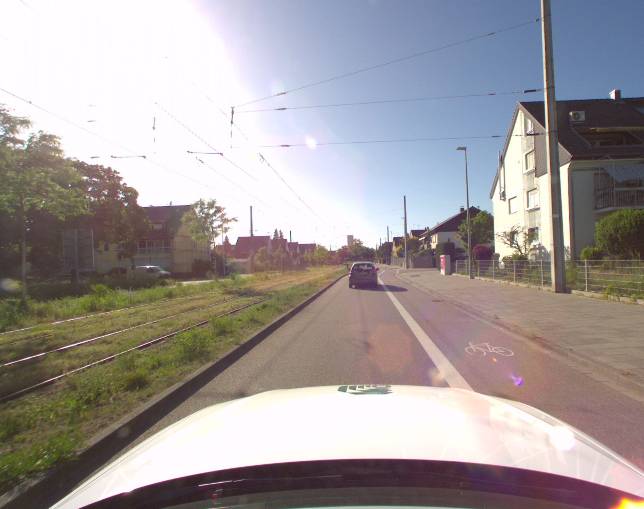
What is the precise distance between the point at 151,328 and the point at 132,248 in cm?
2995

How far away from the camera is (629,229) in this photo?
1356cm

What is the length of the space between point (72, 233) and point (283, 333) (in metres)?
23.1

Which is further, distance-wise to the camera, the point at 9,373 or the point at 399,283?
the point at 399,283

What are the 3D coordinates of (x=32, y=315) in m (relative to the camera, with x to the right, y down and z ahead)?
(-8.69, 1.85, 11.05)

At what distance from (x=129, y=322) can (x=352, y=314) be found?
6.13m

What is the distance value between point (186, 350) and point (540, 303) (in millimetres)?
9460

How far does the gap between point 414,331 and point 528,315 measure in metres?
3.13

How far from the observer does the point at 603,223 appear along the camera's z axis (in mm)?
14920

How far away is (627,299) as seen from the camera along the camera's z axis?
8.12 m

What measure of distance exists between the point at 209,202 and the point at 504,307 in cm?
2116

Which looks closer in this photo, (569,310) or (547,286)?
(569,310)

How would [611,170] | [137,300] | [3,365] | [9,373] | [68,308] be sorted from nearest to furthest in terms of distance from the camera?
[9,373] < [3,365] < [68,308] < [137,300] < [611,170]

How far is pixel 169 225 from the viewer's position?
5430 centimetres

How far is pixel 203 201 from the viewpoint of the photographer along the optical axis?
23.8 m

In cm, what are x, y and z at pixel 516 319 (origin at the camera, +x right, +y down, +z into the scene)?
(469, 153, 727)

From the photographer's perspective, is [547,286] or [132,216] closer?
[547,286]

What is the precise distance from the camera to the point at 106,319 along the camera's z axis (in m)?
10.4

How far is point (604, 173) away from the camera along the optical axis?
17.8 m

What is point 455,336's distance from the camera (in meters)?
6.39

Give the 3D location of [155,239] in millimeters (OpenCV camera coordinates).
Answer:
(-24391, -2151, 52003)

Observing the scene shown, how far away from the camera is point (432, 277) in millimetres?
24238

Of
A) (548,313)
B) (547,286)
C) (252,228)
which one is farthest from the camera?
(252,228)
